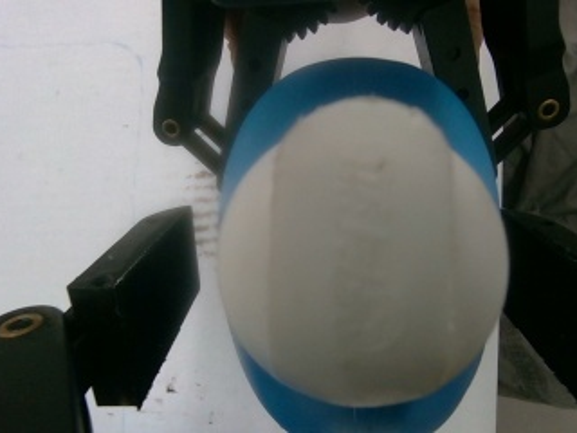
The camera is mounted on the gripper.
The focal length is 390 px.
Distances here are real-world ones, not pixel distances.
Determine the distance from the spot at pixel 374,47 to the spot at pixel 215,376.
Approx. 29.8 centimetres.

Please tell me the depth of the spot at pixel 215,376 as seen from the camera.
Approx. 32.1 centimetres.

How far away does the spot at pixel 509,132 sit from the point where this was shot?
Approx. 9.0 centimetres.

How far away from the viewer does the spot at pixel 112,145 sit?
Approx. 34.8 centimetres.

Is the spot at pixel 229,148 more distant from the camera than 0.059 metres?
Yes.

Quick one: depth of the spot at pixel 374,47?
Approx. 31.7 centimetres.

